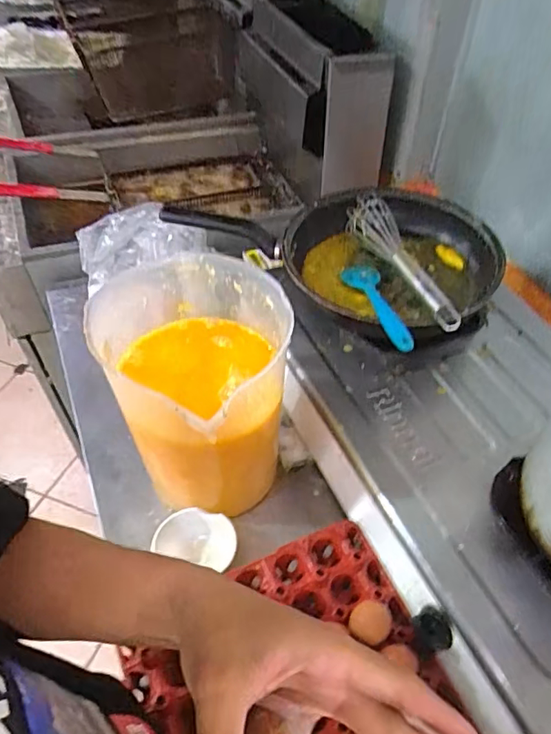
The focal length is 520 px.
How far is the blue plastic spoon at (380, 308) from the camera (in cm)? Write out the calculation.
Edges: (347, 267), (414, 349)
Actual span across the line of sight: about 13.0 cm
Span in the image = sqrt((414 - 347)^2 + (349 - 267)^2) = 106 px
Distance = focal length * actual span / span in the image = 520 * 13.0 / 106 = 63.8 cm
